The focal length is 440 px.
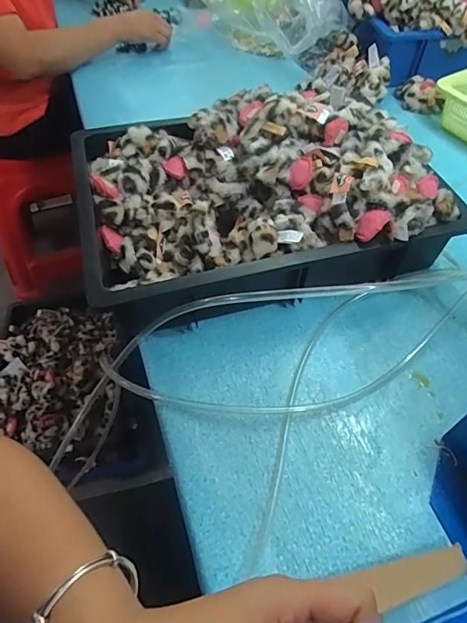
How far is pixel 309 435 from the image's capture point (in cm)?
44.7

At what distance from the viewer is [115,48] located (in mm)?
918

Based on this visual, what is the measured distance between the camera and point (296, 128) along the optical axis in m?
0.55

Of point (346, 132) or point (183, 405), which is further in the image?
point (346, 132)

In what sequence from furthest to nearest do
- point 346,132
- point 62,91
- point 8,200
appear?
1. point 8,200
2. point 62,91
3. point 346,132

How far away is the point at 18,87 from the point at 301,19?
25.44 inches

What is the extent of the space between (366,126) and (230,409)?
0.39 meters

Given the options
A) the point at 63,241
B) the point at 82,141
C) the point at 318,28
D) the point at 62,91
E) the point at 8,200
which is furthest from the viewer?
the point at 63,241

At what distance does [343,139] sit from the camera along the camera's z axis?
53.1 centimetres

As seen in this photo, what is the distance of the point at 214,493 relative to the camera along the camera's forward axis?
412mm

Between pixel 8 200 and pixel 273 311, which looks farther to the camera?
pixel 8 200

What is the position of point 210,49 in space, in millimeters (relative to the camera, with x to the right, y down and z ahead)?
(-53, -603, 971)

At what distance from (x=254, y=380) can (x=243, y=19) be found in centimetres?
87.1

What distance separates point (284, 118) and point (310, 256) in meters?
0.19

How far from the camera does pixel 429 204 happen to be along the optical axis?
1.533 ft

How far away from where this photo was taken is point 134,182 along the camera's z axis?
20.63 inches

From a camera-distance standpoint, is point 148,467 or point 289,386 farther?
point 148,467

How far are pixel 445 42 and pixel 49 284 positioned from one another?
4.134 feet

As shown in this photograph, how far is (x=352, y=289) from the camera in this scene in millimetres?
545

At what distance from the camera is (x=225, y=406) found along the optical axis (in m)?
0.46

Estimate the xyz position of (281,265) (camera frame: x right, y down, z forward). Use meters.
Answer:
(0.051, -0.048, 0.457)

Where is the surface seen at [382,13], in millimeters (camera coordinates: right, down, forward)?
(291, -581, 806)

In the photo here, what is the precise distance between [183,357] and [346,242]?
0.22 meters
